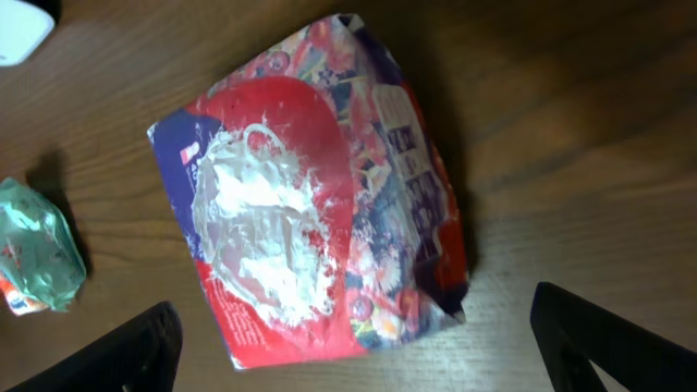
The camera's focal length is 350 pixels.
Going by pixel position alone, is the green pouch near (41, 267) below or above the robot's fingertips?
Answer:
above
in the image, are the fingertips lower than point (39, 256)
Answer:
yes
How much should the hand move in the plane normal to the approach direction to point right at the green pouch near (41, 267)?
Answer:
left: 25.1 cm and down: 10.3 cm
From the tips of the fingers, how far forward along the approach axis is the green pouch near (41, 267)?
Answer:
16.3 cm
